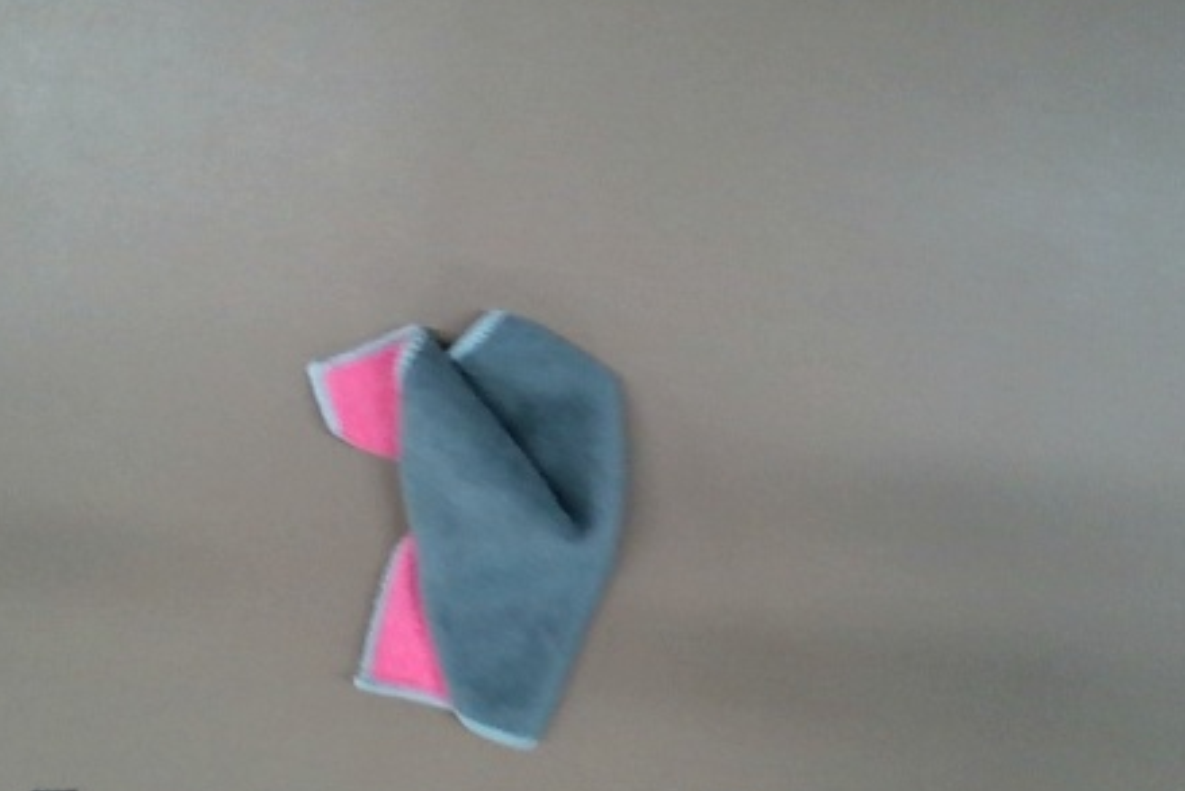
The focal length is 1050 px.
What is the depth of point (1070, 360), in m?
0.470
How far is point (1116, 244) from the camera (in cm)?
46.0
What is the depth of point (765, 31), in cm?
45.5
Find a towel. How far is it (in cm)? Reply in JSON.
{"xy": [500, 425], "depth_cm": 48.5}
